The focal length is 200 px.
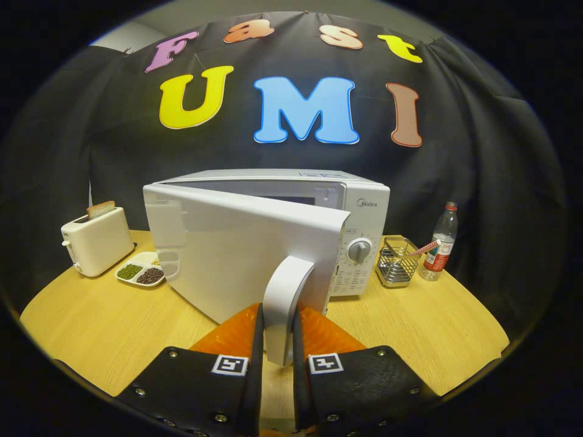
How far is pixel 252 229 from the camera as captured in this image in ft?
0.473

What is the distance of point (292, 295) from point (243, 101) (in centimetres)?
70.3

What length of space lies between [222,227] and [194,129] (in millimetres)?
632

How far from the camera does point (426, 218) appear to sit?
633 millimetres

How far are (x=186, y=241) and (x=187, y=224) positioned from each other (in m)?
0.028

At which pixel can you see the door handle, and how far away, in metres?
[285, 297], 0.114 metres

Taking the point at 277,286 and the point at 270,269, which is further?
the point at 270,269

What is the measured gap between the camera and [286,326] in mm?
114

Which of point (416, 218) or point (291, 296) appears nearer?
point (291, 296)

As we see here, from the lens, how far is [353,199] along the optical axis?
0.897 ft

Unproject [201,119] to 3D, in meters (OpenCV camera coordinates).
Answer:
(-0.312, -0.412, 0.572)

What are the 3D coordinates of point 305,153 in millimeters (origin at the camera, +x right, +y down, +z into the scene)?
(47, -242, 618)

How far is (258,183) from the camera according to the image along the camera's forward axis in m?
0.278

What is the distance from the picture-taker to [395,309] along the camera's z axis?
1.017ft

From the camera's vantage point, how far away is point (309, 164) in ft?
2.062

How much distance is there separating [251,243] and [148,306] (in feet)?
1.067

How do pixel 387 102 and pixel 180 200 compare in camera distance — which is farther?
pixel 387 102

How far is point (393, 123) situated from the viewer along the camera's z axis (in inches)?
21.67
